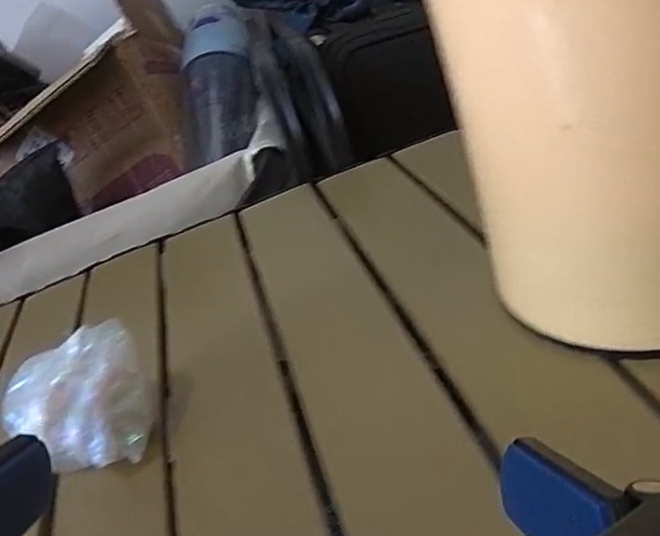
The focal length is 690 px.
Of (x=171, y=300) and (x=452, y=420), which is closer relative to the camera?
(x=452, y=420)

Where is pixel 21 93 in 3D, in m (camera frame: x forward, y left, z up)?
(0.835, 0.406, 0.234)

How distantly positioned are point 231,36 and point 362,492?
52.5cm

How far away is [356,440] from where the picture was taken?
0.849ft

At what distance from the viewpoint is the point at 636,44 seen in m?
0.19

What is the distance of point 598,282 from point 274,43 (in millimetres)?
430

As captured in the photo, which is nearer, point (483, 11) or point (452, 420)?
point (483, 11)

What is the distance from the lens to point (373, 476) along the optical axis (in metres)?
0.24

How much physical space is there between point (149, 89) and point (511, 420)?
51.1 centimetres

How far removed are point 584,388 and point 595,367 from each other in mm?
12

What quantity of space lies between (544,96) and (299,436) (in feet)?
0.52

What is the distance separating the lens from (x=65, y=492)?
284mm

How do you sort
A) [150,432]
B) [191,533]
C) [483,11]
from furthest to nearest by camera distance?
[150,432], [191,533], [483,11]

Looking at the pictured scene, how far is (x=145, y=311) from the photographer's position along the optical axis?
16.26 inches

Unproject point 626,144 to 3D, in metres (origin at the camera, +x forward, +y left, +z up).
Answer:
(0.206, -0.096, 0.039)

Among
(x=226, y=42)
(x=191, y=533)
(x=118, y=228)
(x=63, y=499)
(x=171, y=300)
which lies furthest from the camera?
(x=226, y=42)

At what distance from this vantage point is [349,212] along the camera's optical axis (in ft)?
1.45

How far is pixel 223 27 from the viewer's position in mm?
655

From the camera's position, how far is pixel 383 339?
312 millimetres

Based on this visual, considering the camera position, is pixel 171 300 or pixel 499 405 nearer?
pixel 499 405

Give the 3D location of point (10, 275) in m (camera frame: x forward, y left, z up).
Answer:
(0.528, 0.262, -0.006)

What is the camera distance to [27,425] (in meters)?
0.27

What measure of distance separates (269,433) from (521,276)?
0.12 meters
